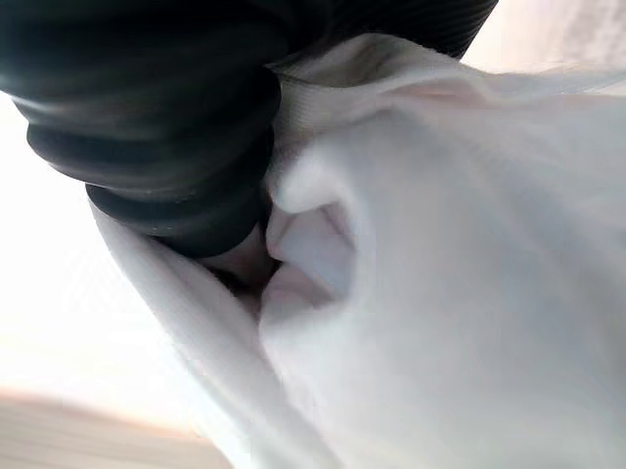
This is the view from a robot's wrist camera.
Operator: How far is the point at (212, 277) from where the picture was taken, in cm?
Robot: around 7.8 centimeters
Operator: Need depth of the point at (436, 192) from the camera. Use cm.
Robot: around 8.3 centimeters
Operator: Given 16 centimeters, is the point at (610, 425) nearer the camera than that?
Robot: yes
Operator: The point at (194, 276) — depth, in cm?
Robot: around 7.3 centimeters
